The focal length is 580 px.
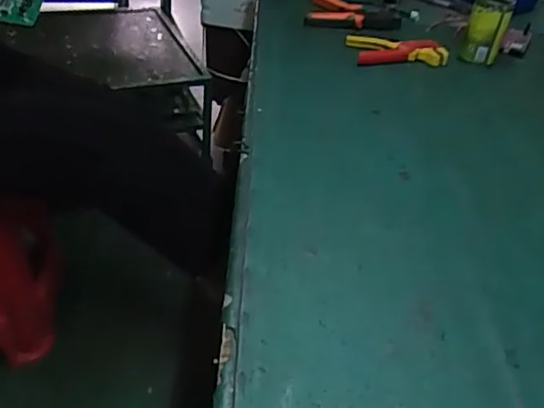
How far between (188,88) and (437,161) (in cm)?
97.7

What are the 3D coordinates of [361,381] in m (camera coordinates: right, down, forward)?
(0.073, 0.145, 0.472)

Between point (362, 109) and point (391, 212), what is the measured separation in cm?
21.8

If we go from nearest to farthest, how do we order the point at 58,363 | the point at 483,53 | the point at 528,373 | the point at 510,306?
the point at 528,373 → the point at 510,306 → the point at 483,53 → the point at 58,363

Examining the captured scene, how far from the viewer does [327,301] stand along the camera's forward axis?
1.771ft

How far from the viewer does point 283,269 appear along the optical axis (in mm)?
568

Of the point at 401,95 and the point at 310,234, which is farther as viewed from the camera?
the point at 401,95

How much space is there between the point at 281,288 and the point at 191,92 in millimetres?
1150

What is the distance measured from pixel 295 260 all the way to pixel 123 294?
0.819m

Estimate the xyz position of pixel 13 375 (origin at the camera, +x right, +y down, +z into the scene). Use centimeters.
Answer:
(-53.0, 35.2, 118.2)

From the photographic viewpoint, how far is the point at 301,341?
0.501m

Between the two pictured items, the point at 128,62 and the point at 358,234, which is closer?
the point at 358,234

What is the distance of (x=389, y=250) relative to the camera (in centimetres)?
60.4

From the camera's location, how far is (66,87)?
1016mm

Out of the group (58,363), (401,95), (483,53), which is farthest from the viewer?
(58,363)

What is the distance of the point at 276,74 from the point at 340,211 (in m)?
0.313

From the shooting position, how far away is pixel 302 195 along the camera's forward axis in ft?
2.228

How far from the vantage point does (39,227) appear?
105.1cm

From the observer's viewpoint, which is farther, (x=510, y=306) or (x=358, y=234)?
(x=358, y=234)

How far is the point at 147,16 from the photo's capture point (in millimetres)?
1875

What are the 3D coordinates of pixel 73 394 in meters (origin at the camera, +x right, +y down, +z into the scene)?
(-0.410, 0.394, 1.191)

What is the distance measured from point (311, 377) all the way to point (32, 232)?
30.21 inches

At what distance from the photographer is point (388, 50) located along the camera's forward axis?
37.82 inches
